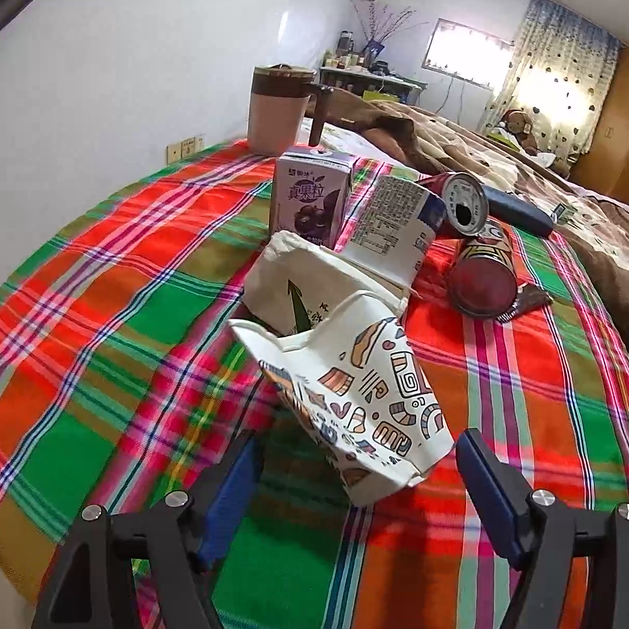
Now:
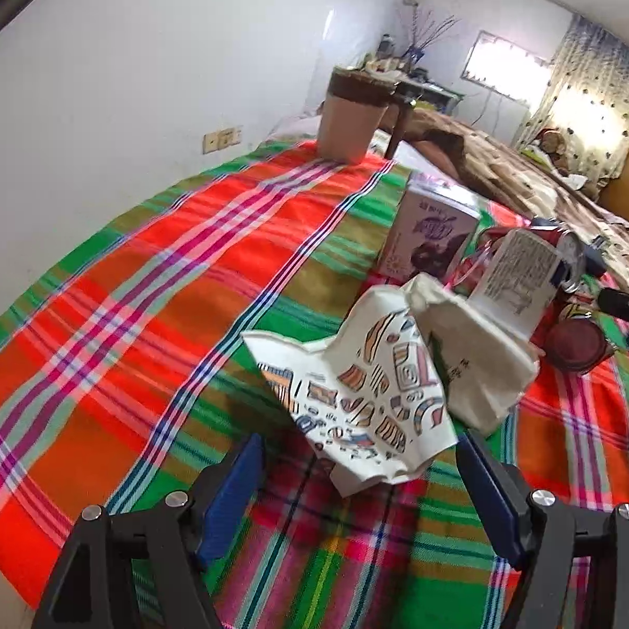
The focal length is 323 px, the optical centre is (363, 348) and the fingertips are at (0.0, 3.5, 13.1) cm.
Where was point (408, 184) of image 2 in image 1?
[284, 155]
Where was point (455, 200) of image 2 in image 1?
[325, 160]
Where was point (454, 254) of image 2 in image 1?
[332, 213]
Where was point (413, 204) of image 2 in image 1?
[284, 172]
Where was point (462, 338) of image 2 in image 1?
[317, 282]
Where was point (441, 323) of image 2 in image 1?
[296, 271]
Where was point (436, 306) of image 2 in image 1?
[289, 254]
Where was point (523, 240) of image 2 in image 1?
[387, 183]
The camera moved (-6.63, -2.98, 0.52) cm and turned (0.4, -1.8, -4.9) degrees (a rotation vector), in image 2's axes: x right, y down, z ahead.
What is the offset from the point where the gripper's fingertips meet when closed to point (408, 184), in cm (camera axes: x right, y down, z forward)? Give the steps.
Match in image 1: (284, 155)
Lens distortion: too large to triangulate
Estimated depth ≈ 17.8 cm
Right of the camera ≈ 2.7 cm
Down from the camera ≈ -10.0 cm
Offset = (right, down, depth) - fingertips = (2.7, -10.0, 17.8) - (0.0, 3.5, 13.1) = (2.7, -13.5, 4.7) cm
Between the fingers? no
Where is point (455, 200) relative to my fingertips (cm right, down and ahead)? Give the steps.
Match in image 1: (325, 160)
Lens distortion: too large to triangulate
Estimated depth ≈ 18.0 cm
Right of the camera ≈ 5.7 cm
Down from the camera ≈ -9.2 cm
Offset = (right, down, depth) - fingertips = (5.7, -9.2, 18.0) - (0.0, 3.5, 13.1) = (5.7, -12.7, 4.9) cm
Between the fingers? no
